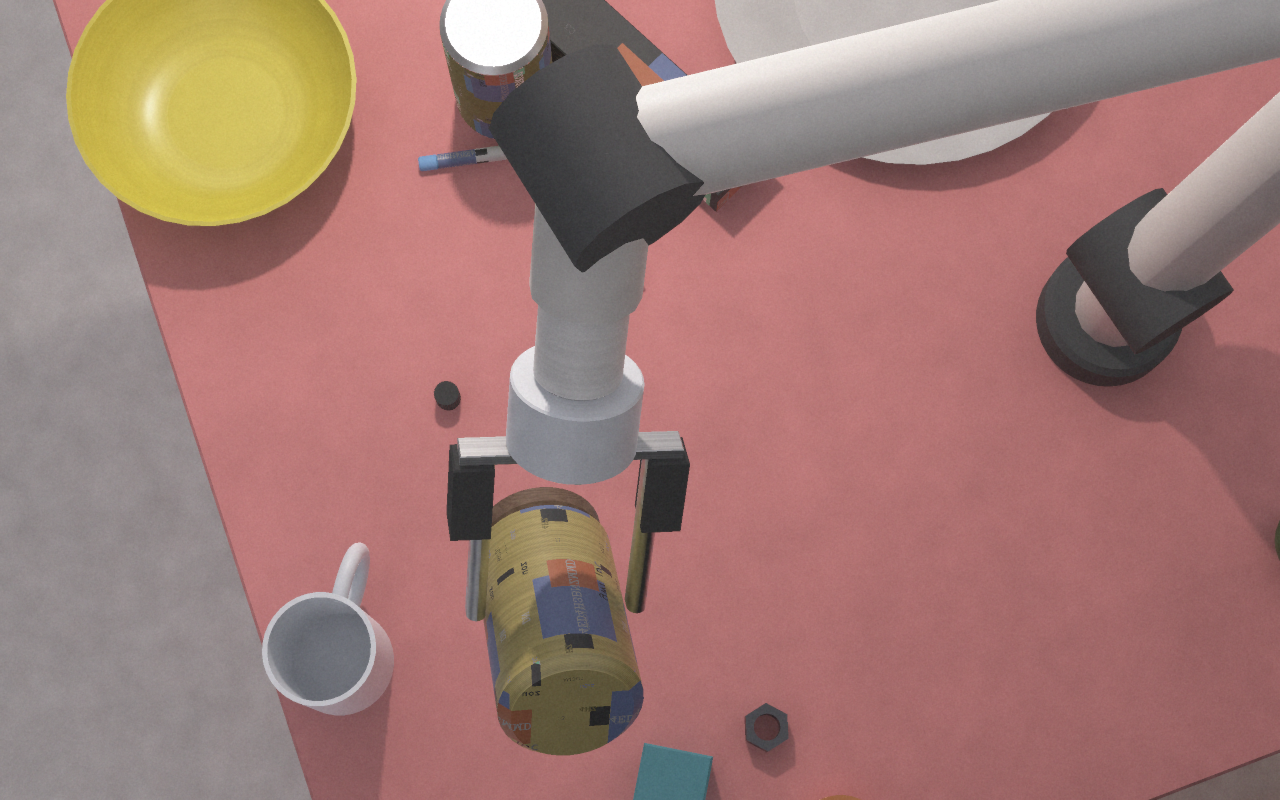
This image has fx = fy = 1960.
farther item, the jar at pixel [557, 626] vs the nut at pixel [777, 717]: The nut
farther item, the spot at [132, 622] vs the spot at [123, 131]: The spot at [132, 622]
farther item, the spot at [57, 122] vs the can at pixel [492, 52]: The spot at [57, 122]
farther item, the cap at pixel [447, 395] vs the spot at [127, 381]: The spot at [127, 381]
farther item, the spot at [795, 35] vs the spot at [1110, 246]: The spot at [795, 35]
lens-to-spot at [205, 42] distance: 1.3 m
